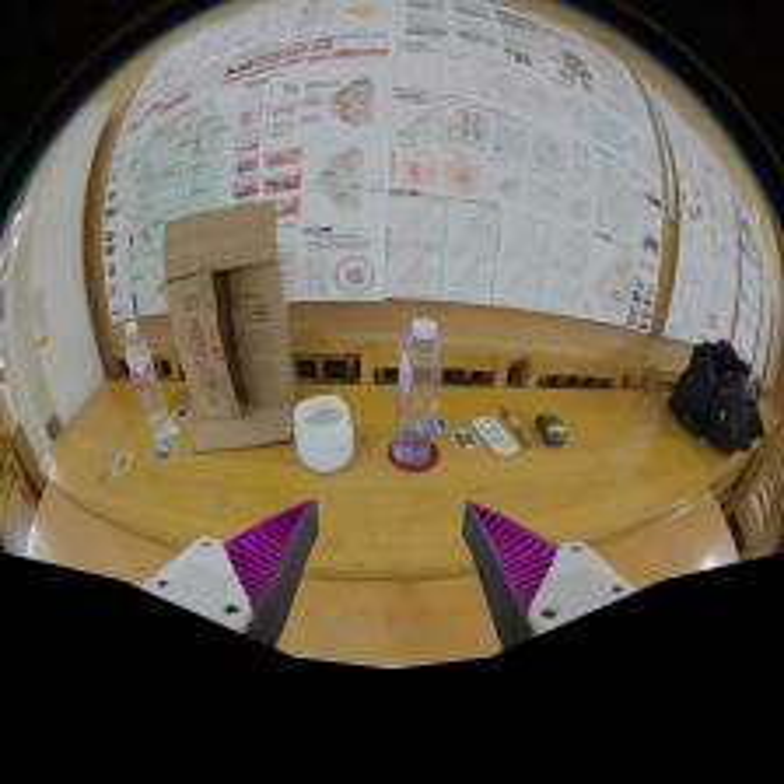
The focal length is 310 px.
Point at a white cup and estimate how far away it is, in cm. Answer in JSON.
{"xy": [323, 432], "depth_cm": 42.2}
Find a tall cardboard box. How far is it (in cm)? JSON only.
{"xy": [225, 281], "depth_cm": 46.8}
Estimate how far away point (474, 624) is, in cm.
30.0
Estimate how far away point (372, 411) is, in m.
0.624
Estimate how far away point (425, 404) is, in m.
0.434
